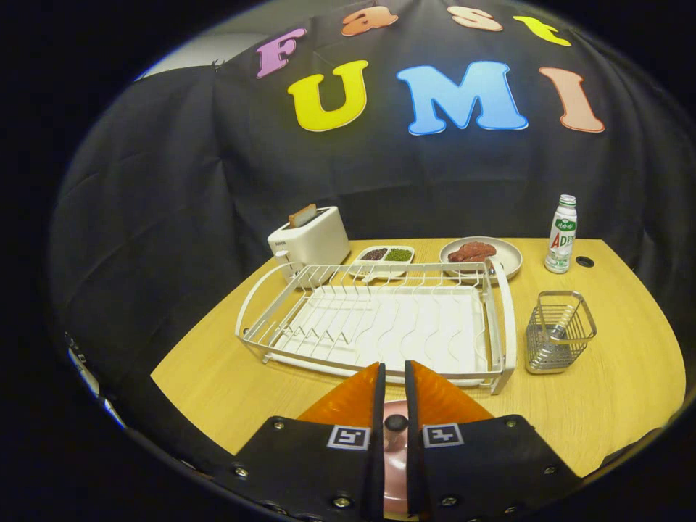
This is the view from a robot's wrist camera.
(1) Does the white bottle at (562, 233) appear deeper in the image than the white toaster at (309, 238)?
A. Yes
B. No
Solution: B
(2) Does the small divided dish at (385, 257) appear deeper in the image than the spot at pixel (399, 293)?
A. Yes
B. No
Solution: A
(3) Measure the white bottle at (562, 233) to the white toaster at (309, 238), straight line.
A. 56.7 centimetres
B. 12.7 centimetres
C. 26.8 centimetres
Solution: A
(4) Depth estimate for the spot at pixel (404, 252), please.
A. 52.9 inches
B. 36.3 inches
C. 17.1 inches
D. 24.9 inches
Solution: D
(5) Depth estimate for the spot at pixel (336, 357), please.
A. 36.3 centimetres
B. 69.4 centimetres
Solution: A
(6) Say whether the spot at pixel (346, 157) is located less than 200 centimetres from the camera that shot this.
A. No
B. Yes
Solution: B
